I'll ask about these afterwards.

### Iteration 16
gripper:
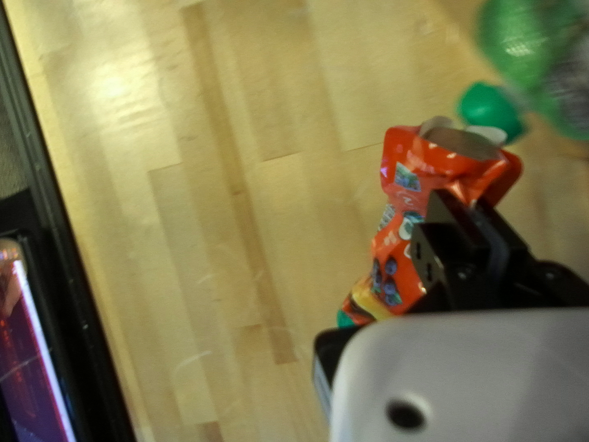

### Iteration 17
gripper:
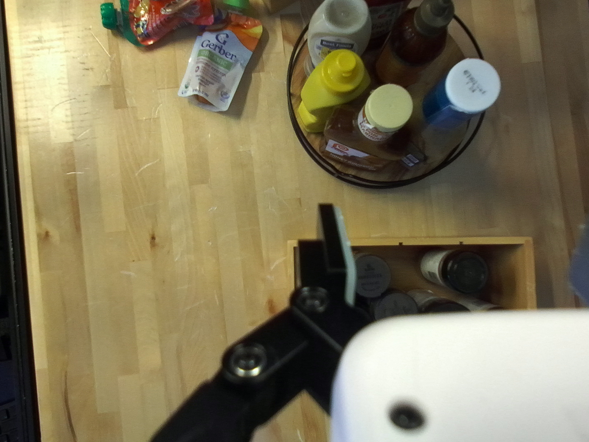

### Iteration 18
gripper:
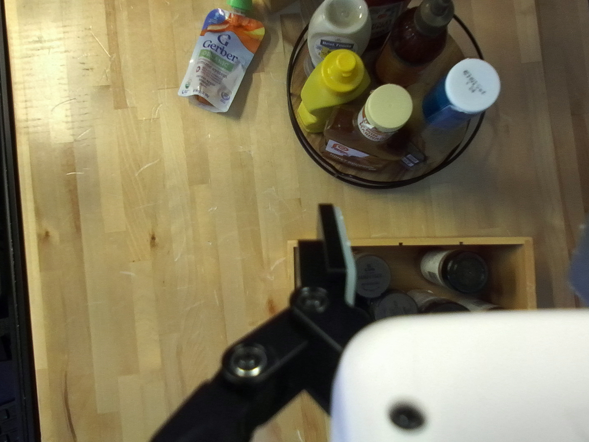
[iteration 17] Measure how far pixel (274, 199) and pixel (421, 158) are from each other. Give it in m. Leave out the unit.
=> 0.190
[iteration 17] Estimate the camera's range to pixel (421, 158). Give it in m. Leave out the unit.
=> 0.458
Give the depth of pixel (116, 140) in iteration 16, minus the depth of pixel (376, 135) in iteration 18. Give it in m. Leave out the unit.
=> -0.051
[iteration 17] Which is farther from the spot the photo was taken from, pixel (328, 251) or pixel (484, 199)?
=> pixel (484, 199)
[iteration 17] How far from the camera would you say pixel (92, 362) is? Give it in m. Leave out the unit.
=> 0.538
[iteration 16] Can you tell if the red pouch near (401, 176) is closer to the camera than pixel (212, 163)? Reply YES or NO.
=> YES.
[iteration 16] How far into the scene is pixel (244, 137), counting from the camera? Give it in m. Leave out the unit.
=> 0.293
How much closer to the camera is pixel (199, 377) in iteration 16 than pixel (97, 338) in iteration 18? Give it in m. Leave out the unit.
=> 0.215
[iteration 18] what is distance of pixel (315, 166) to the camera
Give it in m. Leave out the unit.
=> 0.553
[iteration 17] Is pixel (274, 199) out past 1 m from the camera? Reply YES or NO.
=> NO.
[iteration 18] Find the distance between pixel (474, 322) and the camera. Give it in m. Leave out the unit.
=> 0.092
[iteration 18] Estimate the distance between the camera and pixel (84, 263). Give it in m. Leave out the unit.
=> 0.540
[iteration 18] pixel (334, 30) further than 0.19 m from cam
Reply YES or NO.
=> YES.
